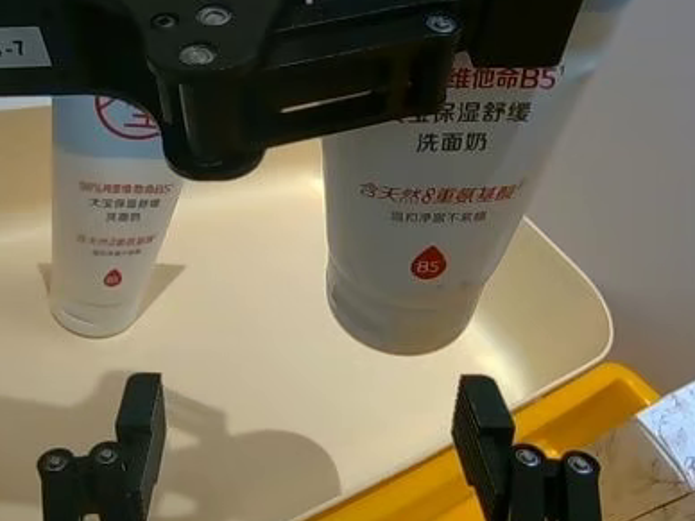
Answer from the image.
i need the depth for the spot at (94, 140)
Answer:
around 28.1 centimeters
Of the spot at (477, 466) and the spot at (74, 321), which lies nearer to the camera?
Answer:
the spot at (477, 466)
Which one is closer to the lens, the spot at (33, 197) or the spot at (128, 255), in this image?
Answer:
the spot at (128, 255)
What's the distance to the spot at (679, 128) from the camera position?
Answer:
around 36.4 centimeters
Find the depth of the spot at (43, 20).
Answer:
around 12.0 centimeters
